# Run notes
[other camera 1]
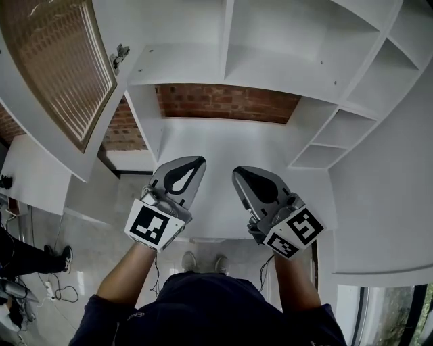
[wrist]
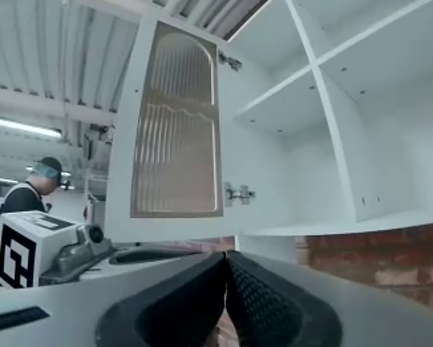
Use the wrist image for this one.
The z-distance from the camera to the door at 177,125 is 47 centimetres.
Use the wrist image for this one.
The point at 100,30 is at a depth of 142 centimetres.
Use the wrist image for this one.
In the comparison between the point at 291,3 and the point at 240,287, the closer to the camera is the point at 240,287.
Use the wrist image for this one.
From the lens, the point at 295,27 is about 54 centimetres away.
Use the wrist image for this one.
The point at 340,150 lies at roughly 30 centimetres from the camera.
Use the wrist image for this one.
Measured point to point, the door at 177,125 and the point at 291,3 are 44 centimetres apart.
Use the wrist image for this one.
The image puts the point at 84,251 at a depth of 17 centimetres.
